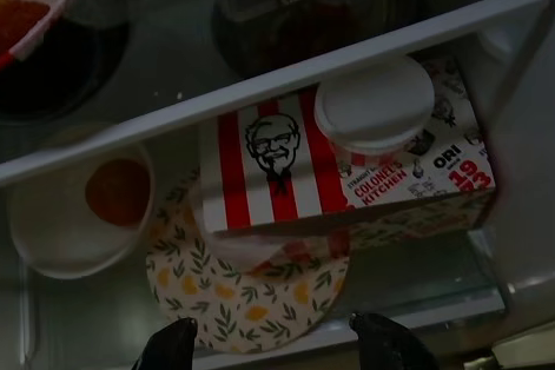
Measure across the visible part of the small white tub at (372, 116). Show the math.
True size ~ 6.8 cm
Edges: (321, 132), (434, 98)
Size in pixels = sqrt((434 - 321)**2 + (132 - 98)**2) = 118 px
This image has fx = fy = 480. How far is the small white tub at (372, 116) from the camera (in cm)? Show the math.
Depth = focal length * true size / size in pixels = 480 * 6.8 / 118 = 27.7 cm
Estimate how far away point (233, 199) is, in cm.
32.1
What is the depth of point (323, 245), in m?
0.348
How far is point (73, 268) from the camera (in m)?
0.441
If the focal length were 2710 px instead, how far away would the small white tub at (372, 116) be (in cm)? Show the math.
Depth = focal length * true size / size in pixels = 2710 * 6.8 / 118 = 156.2 cm
